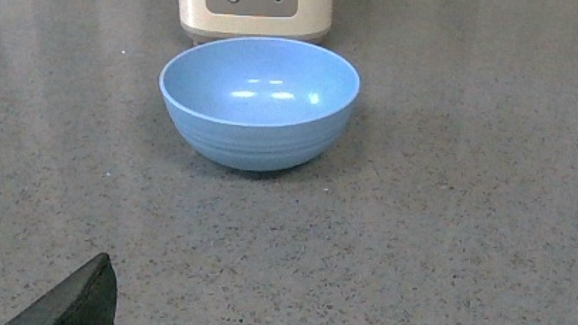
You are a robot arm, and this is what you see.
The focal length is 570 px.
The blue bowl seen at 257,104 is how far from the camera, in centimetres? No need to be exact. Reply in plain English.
I'd say 44 cm.
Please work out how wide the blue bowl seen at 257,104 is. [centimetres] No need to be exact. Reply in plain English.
Approximately 12 cm.
